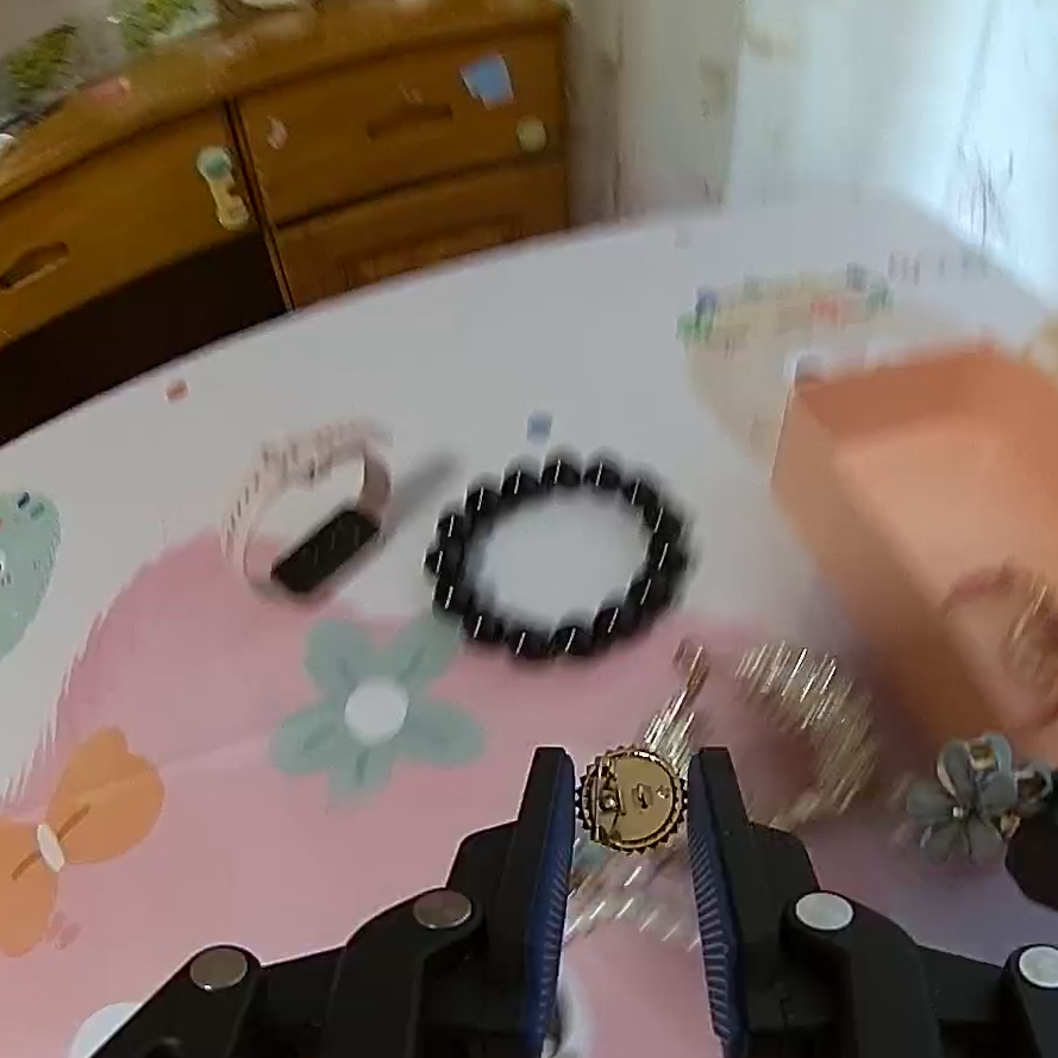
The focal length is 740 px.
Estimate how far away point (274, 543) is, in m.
0.267
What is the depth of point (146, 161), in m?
0.498
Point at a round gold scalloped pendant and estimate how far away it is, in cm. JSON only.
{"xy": [632, 799], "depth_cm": 13.3}
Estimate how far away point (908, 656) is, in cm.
22.0
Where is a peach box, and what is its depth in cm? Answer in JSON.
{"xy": [930, 471], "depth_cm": 28.8}
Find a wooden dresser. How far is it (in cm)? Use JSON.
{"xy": [361, 143], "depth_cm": 60.1}
